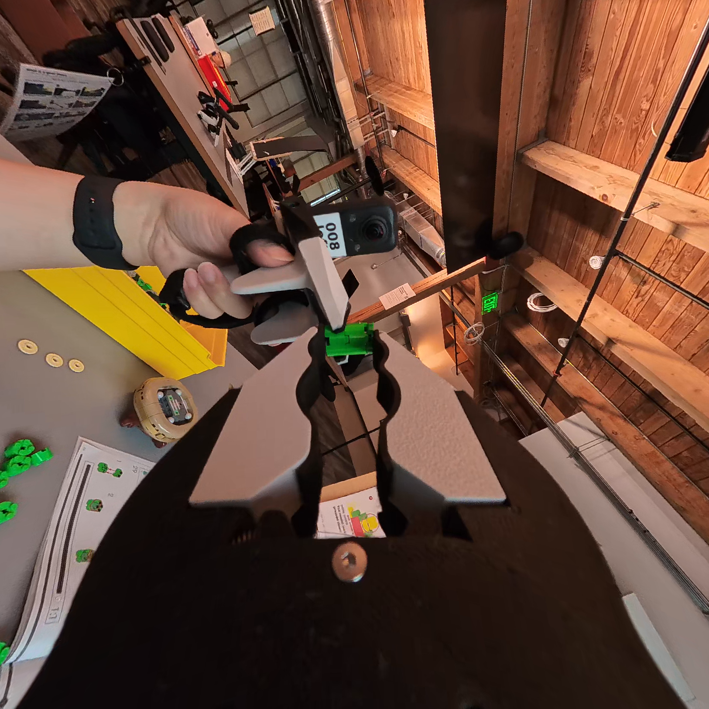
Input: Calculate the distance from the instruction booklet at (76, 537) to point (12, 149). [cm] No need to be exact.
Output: 56 cm.
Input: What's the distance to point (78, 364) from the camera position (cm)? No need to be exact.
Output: 39 cm.
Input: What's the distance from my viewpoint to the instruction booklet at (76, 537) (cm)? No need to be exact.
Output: 30 cm.
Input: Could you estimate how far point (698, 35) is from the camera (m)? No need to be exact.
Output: 1.65 m.
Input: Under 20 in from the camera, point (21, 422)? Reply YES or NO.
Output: YES.
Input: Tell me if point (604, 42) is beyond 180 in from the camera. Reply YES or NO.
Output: NO.
